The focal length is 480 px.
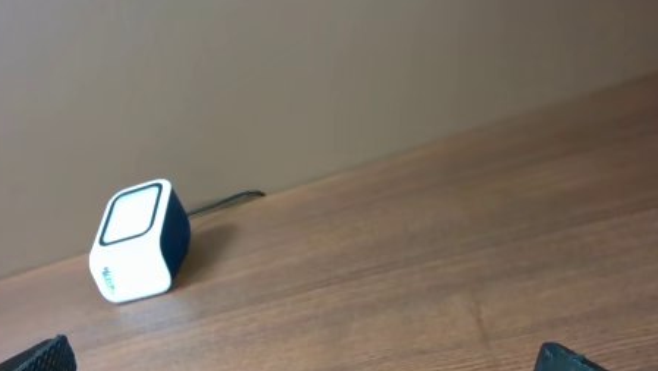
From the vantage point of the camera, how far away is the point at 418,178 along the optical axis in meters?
0.543

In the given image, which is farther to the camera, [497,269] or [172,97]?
[172,97]

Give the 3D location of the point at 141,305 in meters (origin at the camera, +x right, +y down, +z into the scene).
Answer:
(-0.200, 0.128, 0.495)

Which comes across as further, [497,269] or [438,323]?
[497,269]

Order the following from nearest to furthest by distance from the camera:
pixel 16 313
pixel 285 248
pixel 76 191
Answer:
pixel 285 248 < pixel 16 313 < pixel 76 191

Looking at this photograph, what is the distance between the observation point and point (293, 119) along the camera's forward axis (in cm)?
59.8

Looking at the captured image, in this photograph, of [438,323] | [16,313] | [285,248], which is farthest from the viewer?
[16,313]

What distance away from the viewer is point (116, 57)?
0.554 meters

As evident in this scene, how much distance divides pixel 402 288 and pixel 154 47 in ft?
1.301

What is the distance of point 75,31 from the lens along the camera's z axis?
53.9 cm

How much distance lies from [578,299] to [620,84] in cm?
37.1

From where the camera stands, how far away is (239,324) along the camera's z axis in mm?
414

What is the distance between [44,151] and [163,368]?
374 millimetres

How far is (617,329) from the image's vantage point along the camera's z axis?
0.293 meters

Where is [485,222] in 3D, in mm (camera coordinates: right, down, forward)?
(139, 33, 430)

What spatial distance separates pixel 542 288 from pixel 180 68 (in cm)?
45.1

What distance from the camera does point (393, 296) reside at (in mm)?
383

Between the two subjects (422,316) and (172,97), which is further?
(172,97)

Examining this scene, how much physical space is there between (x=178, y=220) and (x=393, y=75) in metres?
0.307

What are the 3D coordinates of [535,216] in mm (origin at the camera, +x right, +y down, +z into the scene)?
(176, 26, 415)

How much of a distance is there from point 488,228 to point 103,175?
489mm

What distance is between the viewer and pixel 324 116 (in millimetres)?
598

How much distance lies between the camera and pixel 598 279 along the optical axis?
1.091 ft
